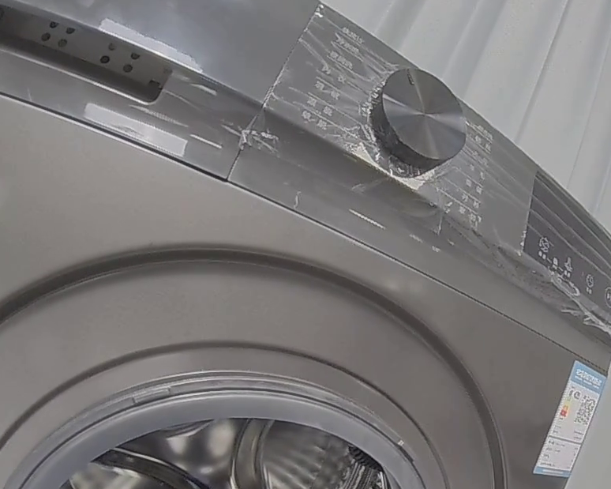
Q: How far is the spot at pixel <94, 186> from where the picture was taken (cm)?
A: 19.9 centimeters
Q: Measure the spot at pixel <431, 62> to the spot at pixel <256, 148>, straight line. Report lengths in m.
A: 0.842 meters
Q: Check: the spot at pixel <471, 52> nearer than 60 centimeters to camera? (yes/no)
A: No
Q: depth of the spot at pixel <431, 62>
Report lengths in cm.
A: 91.4 centimeters
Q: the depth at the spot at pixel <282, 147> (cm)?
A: 22.1 centimeters
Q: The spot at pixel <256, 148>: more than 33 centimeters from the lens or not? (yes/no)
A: No
